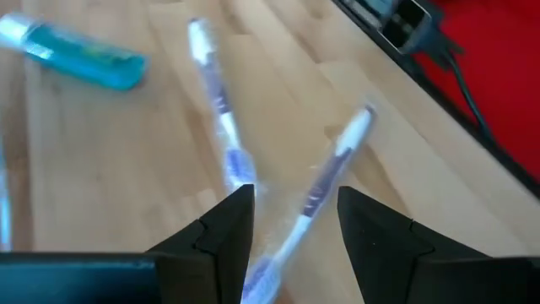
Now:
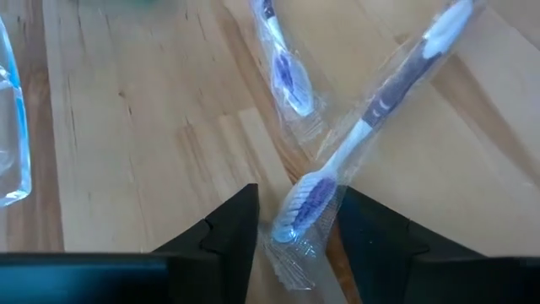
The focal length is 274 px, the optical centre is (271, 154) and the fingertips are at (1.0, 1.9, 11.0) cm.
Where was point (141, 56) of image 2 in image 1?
[116, 144]
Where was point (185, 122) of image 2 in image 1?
[152, 203]
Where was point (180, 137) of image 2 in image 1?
[148, 216]
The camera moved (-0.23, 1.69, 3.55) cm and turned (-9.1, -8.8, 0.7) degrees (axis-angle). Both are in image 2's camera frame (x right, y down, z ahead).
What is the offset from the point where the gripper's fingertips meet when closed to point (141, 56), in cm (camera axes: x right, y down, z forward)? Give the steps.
Same point in image 1: (116, 144)
Lens distortion: small
Corrected for the turn = (116, 144) rotated by (9.1, 8.8, -0.7) degrees = (165, 104)
Shift in y = 104 - 56 = 48 px
Pixels from centre = 104 - 154 = -50 px
Depth = (focal length * move down - pixels from centre * move ahead) / shift = (274 * 1.69 - (-50) * 3.55) / 48 = (463.06 - (-177.5)) / 48 = 640.56 / 48 = 13.3 cm
Right of the camera = (x - centre x) * depth / focal length = (141 - 271) * 13.3 / 274 = -6.3 cm
Down from the camera = (y - centre y) * depth / focal length = (56 - 154) * 13.3 / 274 = -4.8 cm
From the fingertips = (right, down, depth) - fingertips = (-6.3, -4.8, 13.3) - (1.0, 1.9, 11.0) = (-7.3, -6.7, 2.3) cm
Would closing now pinch that exact spot? no
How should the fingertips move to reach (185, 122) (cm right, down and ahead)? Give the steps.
Same point in image 1: (152, 203)
Lens distortion: small
Corrected for the turn = (152, 203) rotated by (9.1, 8.8, -0.7) degrees = (201, 159)
Shift in y = 159 - 122 = 37 px
Pixels from centre = 159 - 154 = 5 px
Depth = (focal length * move down - pixels from centre * move ahead) / shift = (274 * 1.69 - 5 * 3.55) / 37 = (463.06 - 17.75) / 37 = 445.31 / 37 = 12.0 cm
Right of the camera = (x - centre x) * depth / focal length = (185 - 271) * 12.0 / 274 = -3.8 cm
Down from the camera = (y - centre y) * depth / focal length = (122 - 154) * 12.0 / 274 = -1.4 cm
From the fingertips = (right, down, depth) - fingertips = (-3.8, -1.4, 12.0) - (1.0, 1.9, 11.0) = (-4.8, -3.3, 1.0) cm
Would closing now pinch that exact spot? no
